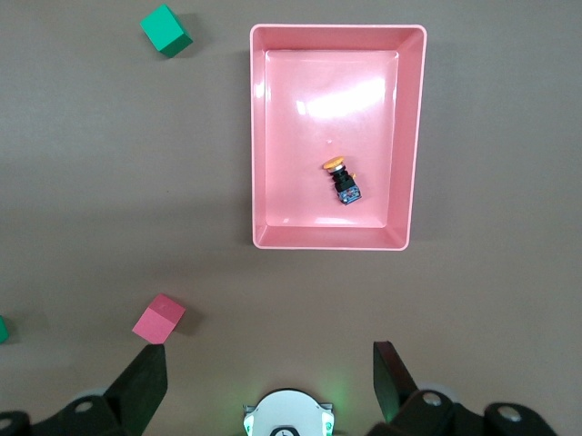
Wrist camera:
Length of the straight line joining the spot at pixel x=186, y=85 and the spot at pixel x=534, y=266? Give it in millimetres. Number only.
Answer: 701
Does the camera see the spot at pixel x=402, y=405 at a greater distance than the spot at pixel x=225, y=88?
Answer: No
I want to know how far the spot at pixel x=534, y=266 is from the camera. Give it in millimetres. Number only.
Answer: 646
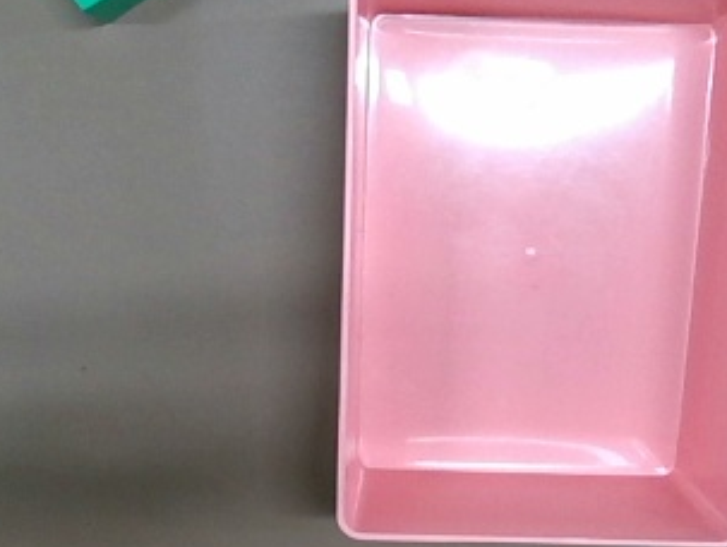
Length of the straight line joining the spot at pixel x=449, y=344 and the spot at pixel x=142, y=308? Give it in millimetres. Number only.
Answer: 205
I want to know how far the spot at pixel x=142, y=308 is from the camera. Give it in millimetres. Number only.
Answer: 619
